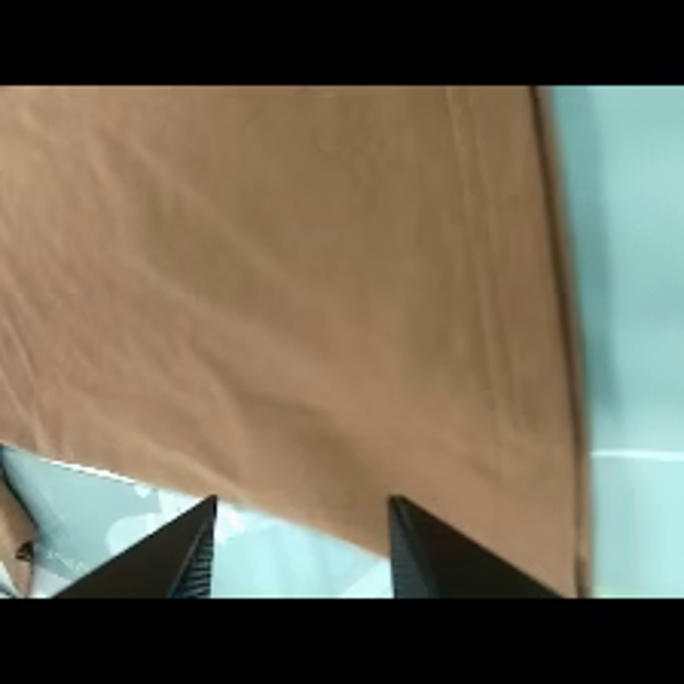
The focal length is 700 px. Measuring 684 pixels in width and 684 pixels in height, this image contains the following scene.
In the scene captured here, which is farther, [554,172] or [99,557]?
[99,557]

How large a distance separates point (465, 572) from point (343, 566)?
0.14 meters

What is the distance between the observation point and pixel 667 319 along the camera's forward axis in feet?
0.49

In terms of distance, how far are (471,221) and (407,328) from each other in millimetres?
38

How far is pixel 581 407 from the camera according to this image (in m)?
0.17

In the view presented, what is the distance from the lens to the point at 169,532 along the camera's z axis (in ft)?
0.54

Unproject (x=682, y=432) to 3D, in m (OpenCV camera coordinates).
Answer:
(0.087, 0.012, 0.158)

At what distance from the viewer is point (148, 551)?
0.15 metres

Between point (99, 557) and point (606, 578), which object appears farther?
point (99, 557)

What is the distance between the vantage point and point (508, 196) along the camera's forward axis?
165mm

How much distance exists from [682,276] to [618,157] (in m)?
0.03

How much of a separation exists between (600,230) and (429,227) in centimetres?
4.4

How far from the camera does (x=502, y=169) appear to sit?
164 millimetres

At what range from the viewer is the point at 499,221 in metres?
0.17

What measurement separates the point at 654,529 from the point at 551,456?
2.9 cm

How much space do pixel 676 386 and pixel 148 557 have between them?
12.1 centimetres

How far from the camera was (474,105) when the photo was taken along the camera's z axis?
163 mm

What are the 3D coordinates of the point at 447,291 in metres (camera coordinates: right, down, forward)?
(0.040, -0.024, 0.187)

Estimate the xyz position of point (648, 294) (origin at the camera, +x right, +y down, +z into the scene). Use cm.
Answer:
(7.6, -1.8, 15.2)

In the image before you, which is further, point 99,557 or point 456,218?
point 99,557

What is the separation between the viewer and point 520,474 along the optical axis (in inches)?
7.61
